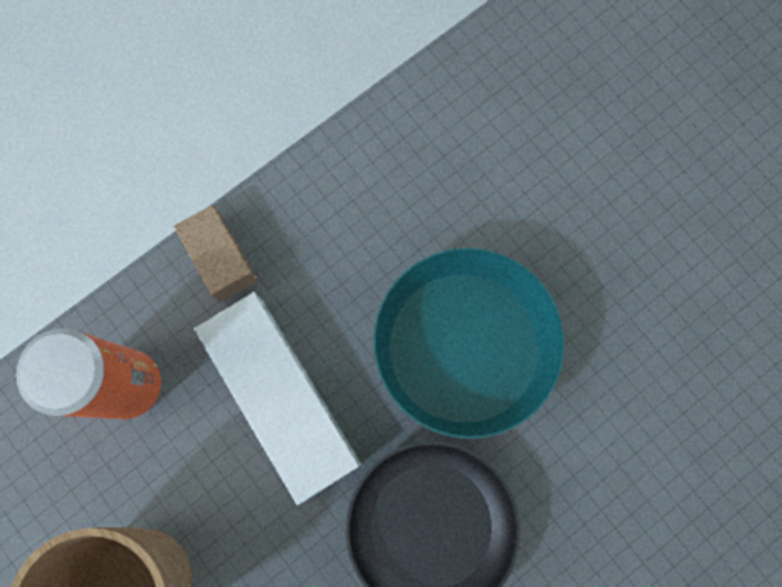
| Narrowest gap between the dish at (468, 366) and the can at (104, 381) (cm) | 16.4 |
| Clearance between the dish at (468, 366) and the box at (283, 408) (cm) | 4.5 |
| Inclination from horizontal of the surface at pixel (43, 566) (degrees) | 85 |
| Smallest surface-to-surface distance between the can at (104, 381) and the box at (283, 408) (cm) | 4.3 |
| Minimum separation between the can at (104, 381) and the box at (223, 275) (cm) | 6.7 |
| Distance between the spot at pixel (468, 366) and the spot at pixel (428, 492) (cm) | 9.9 |
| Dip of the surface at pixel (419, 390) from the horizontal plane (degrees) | 0 |
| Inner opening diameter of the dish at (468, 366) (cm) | 13.4 |
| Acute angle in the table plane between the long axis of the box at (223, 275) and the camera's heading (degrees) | 29 |
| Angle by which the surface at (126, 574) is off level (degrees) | 0 |
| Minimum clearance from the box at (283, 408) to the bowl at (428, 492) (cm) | 0.7 |
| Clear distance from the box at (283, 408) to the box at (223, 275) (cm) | 1.5 |
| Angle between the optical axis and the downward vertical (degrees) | 10 |
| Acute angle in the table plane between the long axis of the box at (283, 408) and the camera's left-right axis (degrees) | 58 |
